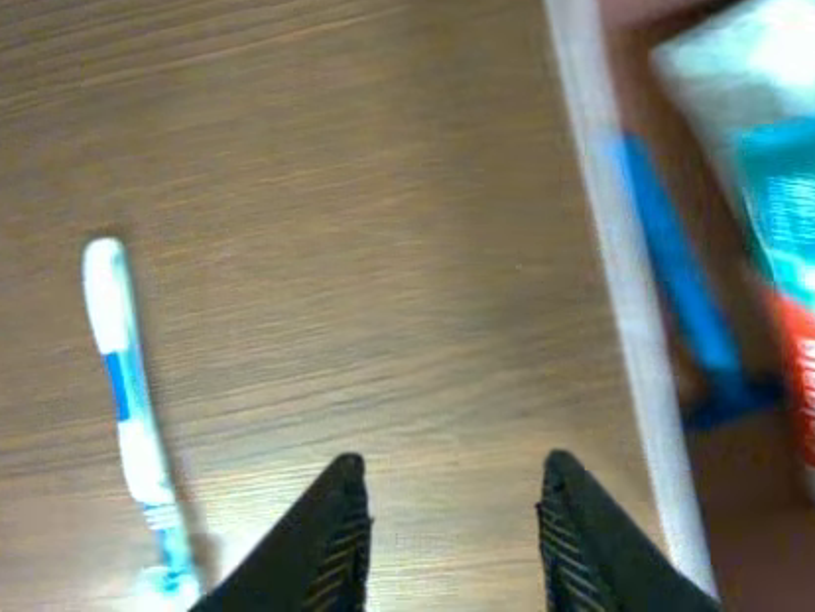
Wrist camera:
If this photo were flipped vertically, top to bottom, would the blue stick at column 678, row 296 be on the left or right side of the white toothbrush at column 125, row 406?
right
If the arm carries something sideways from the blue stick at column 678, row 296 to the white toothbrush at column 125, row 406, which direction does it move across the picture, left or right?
left
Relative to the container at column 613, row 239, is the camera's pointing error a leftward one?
yes
